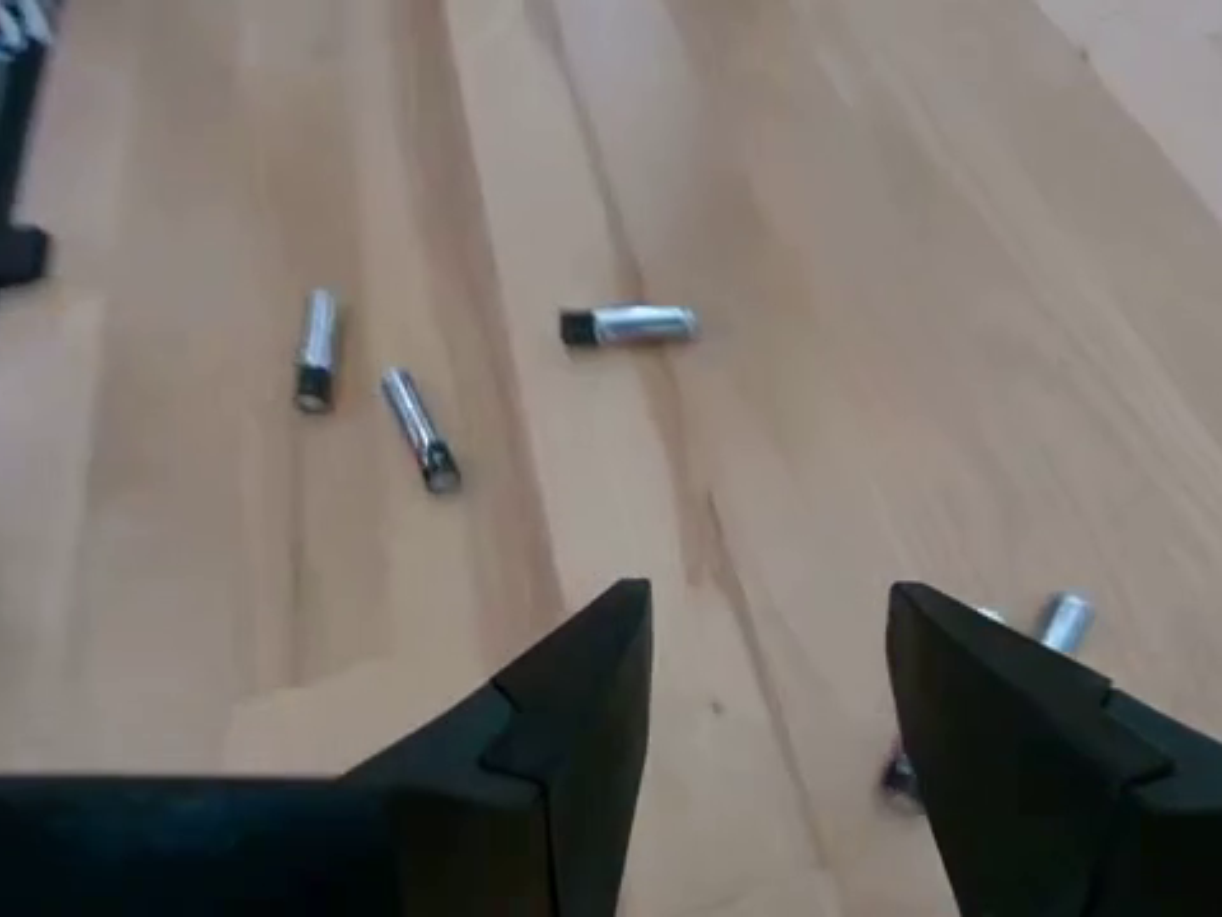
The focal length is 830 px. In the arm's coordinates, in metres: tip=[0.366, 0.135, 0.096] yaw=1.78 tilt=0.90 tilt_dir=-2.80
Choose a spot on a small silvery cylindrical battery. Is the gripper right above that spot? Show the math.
Small silvery cylindrical battery: pixel (316, 357)
Where the gripper would land: (808, 753)
Gap right in the picture ~ -0.151 m
Gap up in the picture ~ 0.124 m
Picture right, in the arm's axes = (cos(yaw), sin(yaw)) = (cos(1.78), sin(1.78)) = (-0.208, 0.978)
Picture up, in the arm's axes = (-sin(yaw), cos(yaw)) = (-0.978, -0.208)
Move = gap right * picture right + gap up * picture up = -0.151 * (-0.208, 0.978) + 0.124 * (-0.978, -0.208) = (-0.090, -0.173) m
New position = tip + move = (0.366, 0.135) + (-0.090, -0.173) = (0.276, -0.038) m
Distance to move = sqrt((-0.090)**2 + (-0.173)**2) = 0.195 m
Lined up (within 0.02 m)? 0.195 >= 0.02, so no
